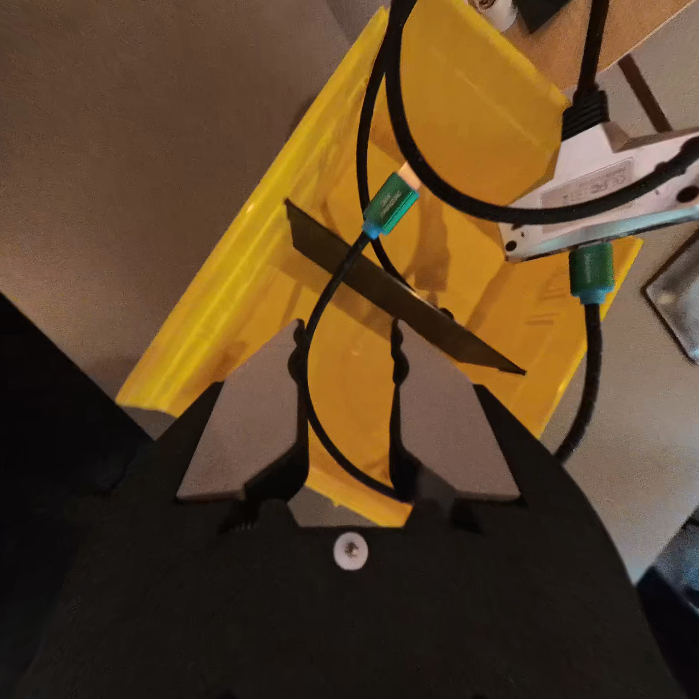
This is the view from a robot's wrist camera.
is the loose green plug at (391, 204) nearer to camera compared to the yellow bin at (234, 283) yes
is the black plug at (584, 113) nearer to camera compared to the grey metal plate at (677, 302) yes
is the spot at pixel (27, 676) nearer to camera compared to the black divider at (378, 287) yes
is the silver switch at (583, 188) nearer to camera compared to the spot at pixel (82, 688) no
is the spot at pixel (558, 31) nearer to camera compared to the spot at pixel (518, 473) no
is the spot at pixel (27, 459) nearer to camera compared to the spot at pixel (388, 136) no
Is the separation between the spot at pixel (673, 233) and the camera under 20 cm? no
